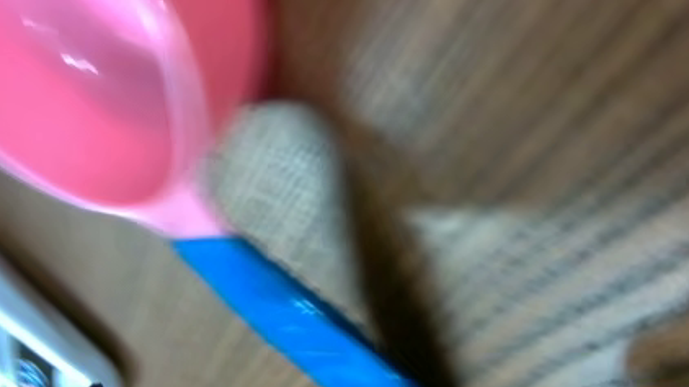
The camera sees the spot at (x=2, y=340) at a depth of 23.4 centimetres.
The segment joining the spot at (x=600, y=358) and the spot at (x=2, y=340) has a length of 24.4 centimetres.
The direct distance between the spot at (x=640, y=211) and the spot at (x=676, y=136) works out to 1.3 centimetres.
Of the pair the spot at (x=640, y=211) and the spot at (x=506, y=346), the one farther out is the spot at (x=506, y=346).
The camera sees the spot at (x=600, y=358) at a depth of 9.6 centimetres.
